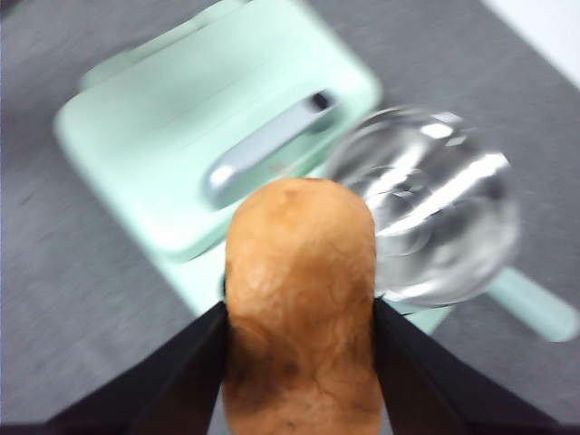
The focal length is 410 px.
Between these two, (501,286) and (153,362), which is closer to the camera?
(153,362)

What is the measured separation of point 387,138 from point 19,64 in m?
0.390

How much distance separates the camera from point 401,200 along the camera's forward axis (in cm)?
36.2

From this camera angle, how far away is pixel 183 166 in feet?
1.083

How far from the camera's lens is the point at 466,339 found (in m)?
0.419

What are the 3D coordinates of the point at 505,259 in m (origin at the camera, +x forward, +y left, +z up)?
(0.296, -0.150, -0.031)

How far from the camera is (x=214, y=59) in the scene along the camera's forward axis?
14.52 inches

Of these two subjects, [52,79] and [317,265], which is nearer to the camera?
[317,265]

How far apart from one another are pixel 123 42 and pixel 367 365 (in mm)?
470

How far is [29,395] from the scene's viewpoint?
33.7 centimetres

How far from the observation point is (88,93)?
33.6cm

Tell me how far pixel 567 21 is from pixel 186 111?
512 millimetres

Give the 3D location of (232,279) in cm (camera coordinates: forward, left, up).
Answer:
(11.7, 1.9, -1.8)

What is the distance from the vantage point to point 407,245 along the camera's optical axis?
357mm

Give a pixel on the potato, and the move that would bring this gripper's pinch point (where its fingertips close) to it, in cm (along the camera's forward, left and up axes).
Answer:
[301, 308], offset (-1.4, 0.0, 0.5)

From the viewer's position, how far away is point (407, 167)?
34.4cm

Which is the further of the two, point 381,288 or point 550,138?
point 550,138

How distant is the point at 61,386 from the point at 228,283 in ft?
1.023
